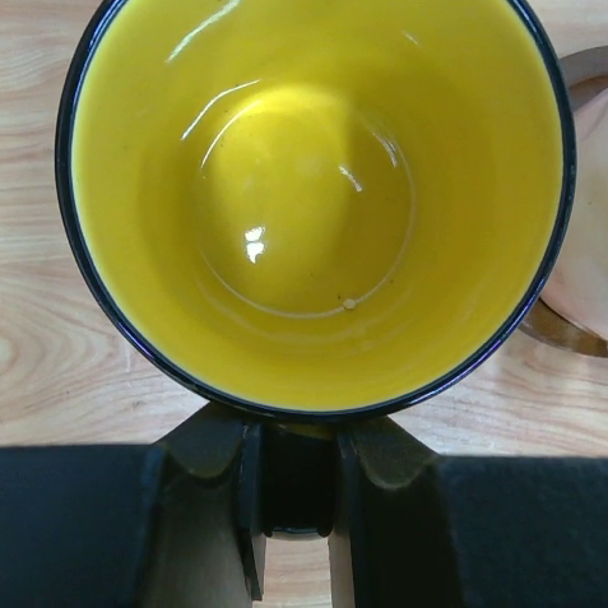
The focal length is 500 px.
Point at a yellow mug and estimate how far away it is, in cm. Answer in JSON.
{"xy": [315, 188], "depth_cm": 13.2}
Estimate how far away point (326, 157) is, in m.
0.131
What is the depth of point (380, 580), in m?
0.051
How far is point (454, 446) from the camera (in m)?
0.186
